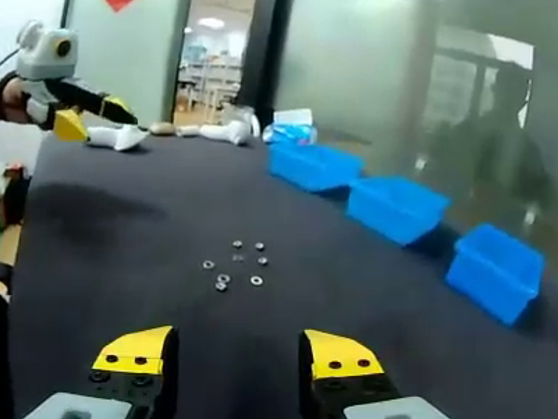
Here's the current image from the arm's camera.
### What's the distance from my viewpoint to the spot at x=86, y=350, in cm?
Somewhere near 13.8 centimeters.

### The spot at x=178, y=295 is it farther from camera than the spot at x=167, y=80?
No.

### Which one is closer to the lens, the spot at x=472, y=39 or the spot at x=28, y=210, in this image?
Closer: the spot at x=28, y=210

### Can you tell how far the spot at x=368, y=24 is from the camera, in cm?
Estimated at 63.8 centimeters.

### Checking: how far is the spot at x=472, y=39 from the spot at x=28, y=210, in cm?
roughly 81.5 centimeters

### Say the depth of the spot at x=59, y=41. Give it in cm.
I'd say 22.9 centimeters.

